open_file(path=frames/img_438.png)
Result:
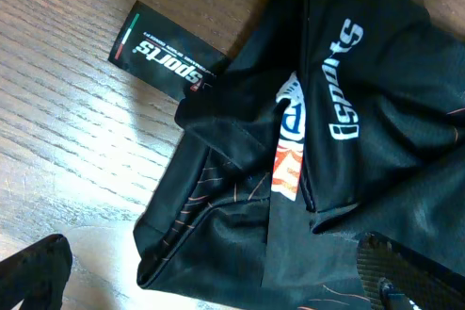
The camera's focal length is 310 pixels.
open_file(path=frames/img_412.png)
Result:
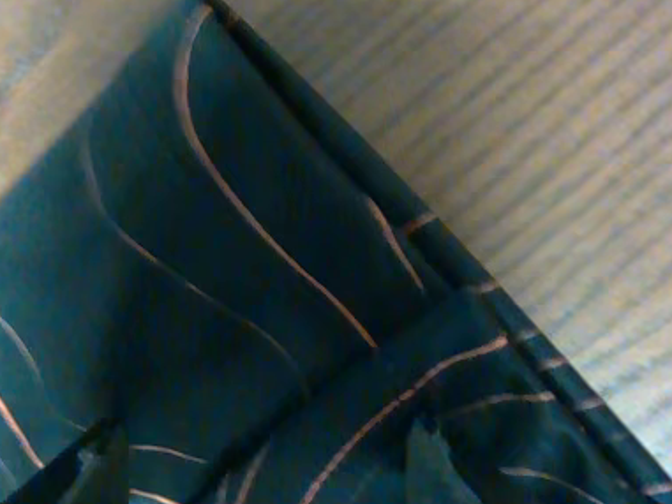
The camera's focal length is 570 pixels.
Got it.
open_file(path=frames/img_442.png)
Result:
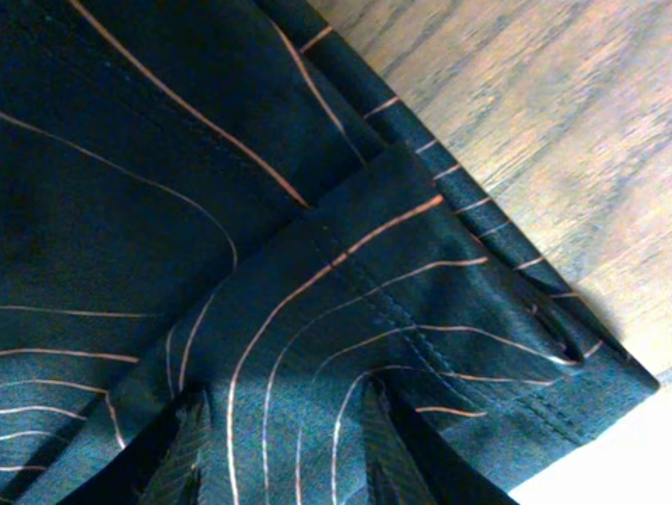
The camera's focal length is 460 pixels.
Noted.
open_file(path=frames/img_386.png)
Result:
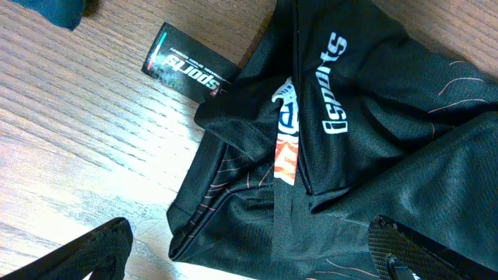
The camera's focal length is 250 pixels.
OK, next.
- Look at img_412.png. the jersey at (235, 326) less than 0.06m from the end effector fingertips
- yes
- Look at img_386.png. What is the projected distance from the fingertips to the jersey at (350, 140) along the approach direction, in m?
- 0.061m
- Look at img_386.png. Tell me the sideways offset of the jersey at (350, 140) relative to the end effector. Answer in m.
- 0.059m right
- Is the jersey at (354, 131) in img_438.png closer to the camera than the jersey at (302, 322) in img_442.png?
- no
